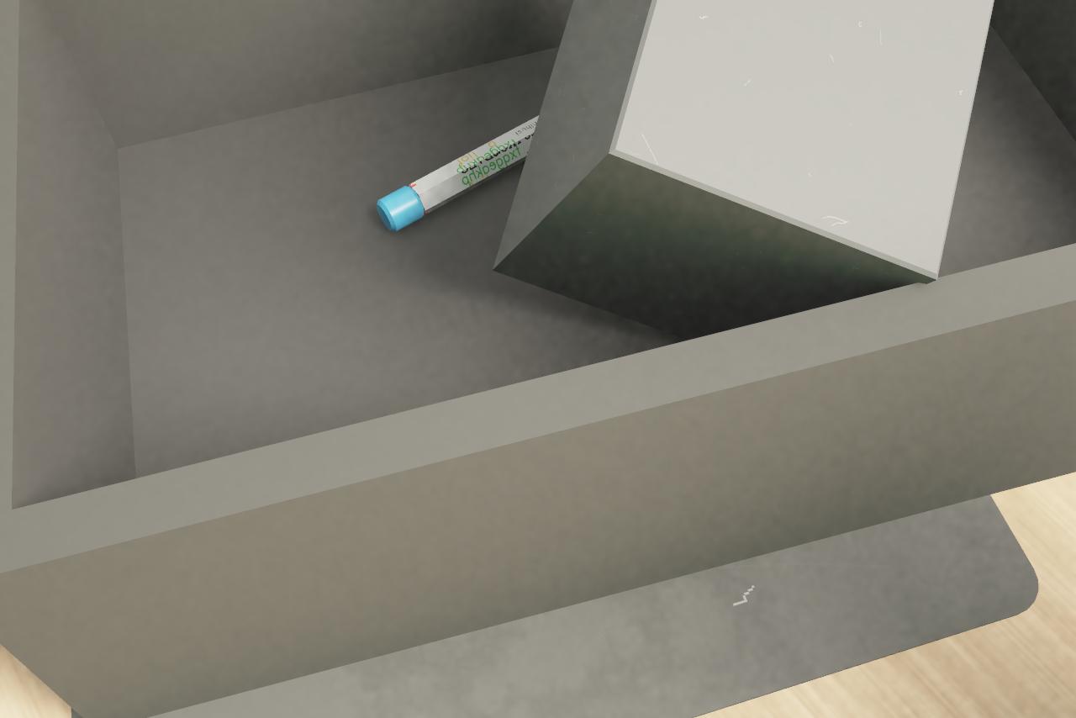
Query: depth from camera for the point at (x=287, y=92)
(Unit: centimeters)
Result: 38.5 cm.
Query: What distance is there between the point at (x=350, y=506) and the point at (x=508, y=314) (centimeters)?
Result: 11.6 cm.
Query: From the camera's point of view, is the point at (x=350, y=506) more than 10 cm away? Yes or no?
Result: Yes.
